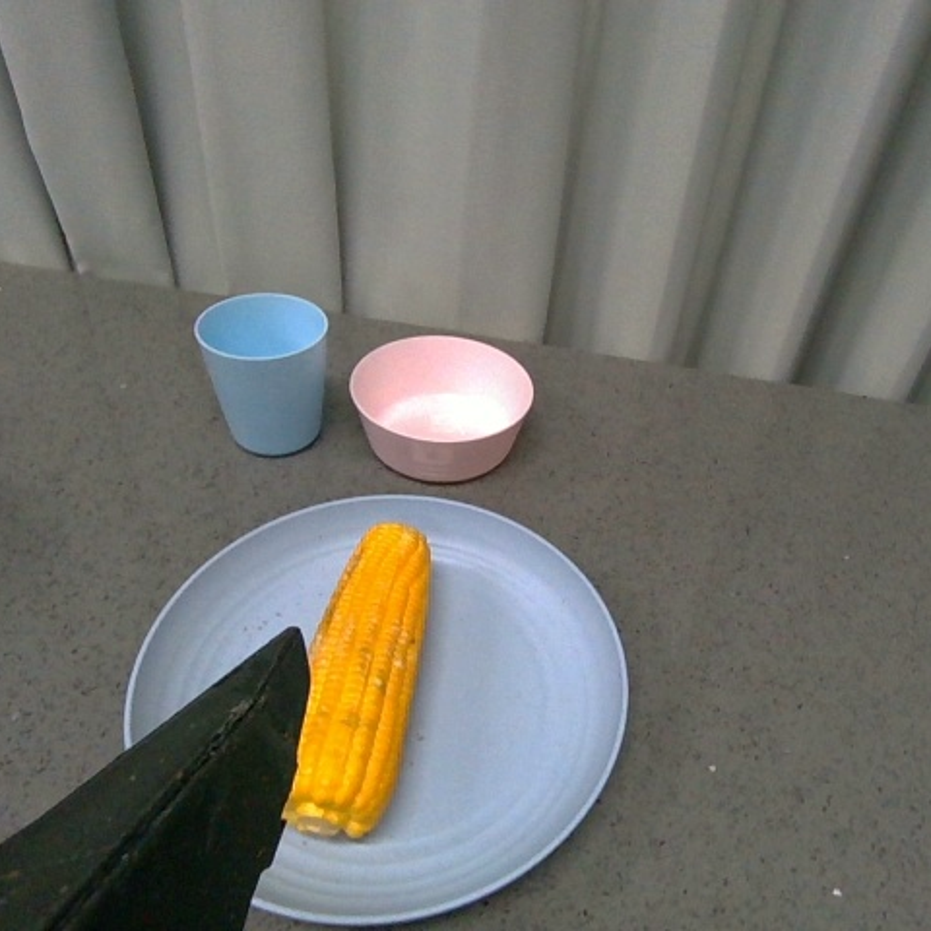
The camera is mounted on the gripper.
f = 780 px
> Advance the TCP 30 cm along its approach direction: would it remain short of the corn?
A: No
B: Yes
A
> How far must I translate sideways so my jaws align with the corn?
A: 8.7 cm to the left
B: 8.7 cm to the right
A
